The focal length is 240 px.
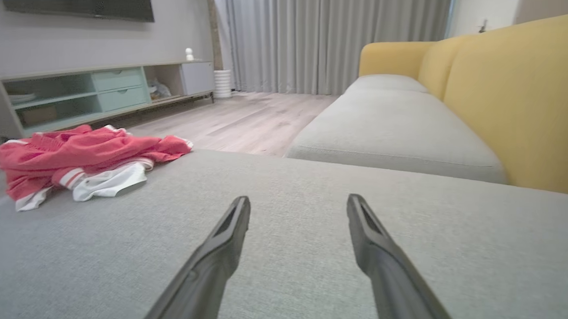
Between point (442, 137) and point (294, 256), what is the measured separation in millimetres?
614

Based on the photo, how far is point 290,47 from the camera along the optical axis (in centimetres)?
370.8

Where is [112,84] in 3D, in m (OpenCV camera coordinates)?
(-1.352, -0.593, 2.015)

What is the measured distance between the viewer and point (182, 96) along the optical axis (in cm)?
273.3

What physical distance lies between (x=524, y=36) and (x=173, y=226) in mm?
1013

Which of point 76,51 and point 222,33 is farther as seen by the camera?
point 222,33

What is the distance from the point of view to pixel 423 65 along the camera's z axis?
89.07 inches

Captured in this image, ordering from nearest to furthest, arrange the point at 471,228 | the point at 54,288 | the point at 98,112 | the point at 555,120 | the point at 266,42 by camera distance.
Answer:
the point at 54,288 → the point at 471,228 → the point at 555,120 → the point at 98,112 → the point at 266,42

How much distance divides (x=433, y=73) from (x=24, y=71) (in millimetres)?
2929

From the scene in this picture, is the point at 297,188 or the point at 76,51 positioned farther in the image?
the point at 76,51

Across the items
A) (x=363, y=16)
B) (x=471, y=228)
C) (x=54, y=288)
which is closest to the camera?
(x=54, y=288)

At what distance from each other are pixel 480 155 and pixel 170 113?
2.755 m

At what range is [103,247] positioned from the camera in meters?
0.264

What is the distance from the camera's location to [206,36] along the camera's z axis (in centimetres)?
348.9

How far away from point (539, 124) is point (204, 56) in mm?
3635

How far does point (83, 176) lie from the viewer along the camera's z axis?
0.352 metres

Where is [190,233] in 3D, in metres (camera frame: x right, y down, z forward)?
(-0.105, 0.084, 0.273)

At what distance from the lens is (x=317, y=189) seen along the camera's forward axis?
1.145 ft

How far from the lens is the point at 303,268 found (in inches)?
8.57

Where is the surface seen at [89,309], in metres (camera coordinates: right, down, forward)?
(-0.168, 0.129, 0.198)

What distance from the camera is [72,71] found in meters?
1.764

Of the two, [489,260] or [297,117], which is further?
[297,117]

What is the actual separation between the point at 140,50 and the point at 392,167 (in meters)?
2.907
